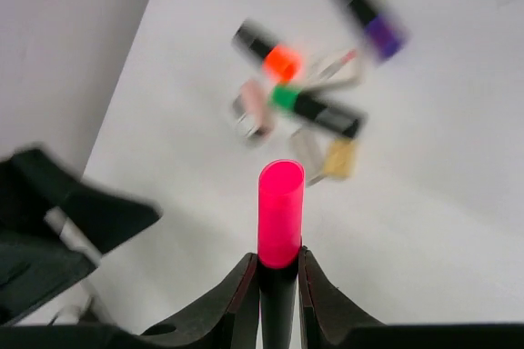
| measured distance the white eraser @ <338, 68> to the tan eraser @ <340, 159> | 0.08 m. |
